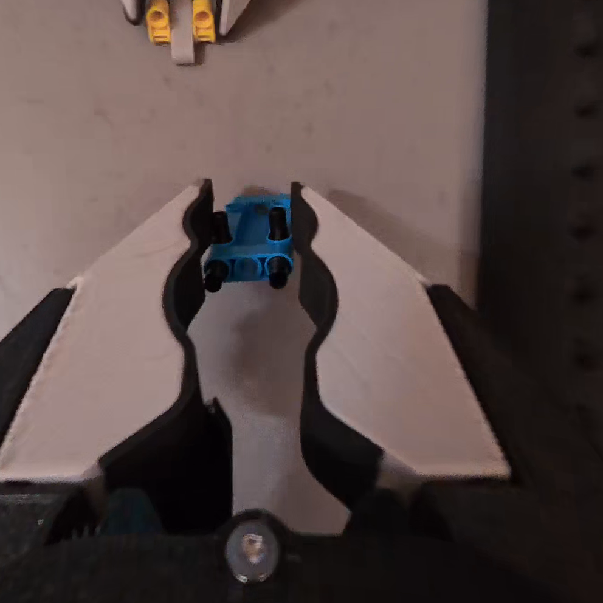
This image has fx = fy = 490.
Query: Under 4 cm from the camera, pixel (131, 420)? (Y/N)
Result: N
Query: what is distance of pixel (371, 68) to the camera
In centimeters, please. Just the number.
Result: 18.0
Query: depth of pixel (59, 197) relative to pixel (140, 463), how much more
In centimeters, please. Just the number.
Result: 9.7
